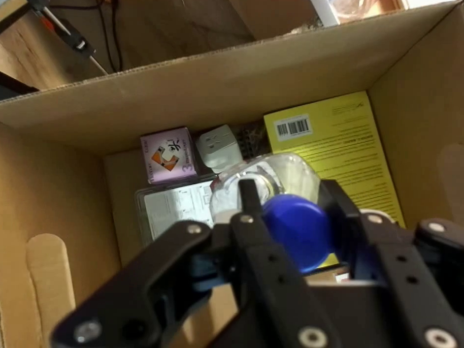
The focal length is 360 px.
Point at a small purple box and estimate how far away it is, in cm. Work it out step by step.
Location: (169, 156)
Endpoints: (163, 131), (173, 179)
Size in the image = sqrt((173 - 163)^2 + (179 - 131)^2) = 49 px
Physical size ≈ 6.2 cm
Distance from the camera = focal length * physical size / size in the image = 360 * 6.2 / 49 = 45.6 cm
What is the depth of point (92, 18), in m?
1.446
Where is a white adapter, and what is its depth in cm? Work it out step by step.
Location: (218, 147)
Endpoints: (201, 158), (237, 141)
Size in the image = sqrt((237 - 201)^2 + (158 - 141)^2) = 40 px
Physical size ≈ 5.1 cm
Distance from the camera = focal length * physical size / size in the image = 360 * 5.1 / 40 = 45.9 cm
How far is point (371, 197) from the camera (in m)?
0.463
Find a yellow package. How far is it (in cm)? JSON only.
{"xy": [336, 136], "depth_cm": 47.2}
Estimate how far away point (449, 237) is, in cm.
11.5
